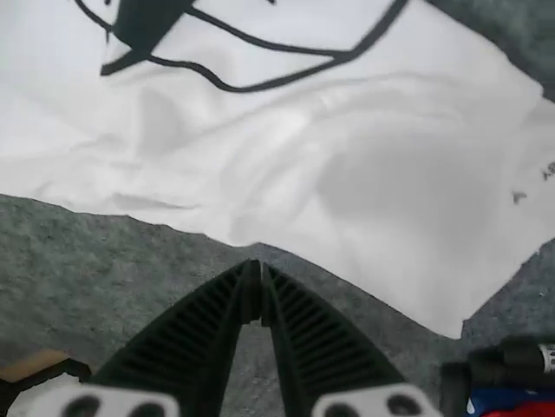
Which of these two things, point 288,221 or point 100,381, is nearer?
point 100,381

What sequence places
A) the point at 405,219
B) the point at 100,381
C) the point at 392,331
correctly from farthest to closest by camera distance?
the point at 392,331, the point at 405,219, the point at 100,381

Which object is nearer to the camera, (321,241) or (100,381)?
(100,381)

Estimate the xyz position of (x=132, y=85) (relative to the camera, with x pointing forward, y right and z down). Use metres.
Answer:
(0.156, -0.061, -0.049)

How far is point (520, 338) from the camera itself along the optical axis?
20.4 centimetres

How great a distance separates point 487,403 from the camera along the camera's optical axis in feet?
0.65

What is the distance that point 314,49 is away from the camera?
14.3 cm

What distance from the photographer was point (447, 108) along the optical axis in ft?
0.49

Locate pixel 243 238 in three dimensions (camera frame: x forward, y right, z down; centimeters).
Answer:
(18.7, -2.0, 1.4)

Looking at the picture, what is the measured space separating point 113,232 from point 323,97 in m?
0.12

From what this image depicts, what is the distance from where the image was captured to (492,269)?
0.607ft

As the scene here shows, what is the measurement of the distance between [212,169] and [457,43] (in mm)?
107

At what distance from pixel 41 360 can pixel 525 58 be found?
0.998 feet

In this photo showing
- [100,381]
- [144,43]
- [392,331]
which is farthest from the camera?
[392,331]

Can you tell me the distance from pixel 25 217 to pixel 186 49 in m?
0.12

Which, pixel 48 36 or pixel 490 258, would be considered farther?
pixel 490 258

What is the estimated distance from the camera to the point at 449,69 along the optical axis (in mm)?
143

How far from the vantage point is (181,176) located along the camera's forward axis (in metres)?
0.17

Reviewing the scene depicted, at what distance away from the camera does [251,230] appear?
18.5 cm

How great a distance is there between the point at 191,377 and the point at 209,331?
0.01 m

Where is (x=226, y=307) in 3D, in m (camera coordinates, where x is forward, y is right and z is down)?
(0.108, -0.016, 0.027)

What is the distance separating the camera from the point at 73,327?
22.9cm

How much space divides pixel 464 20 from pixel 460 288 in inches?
4.73
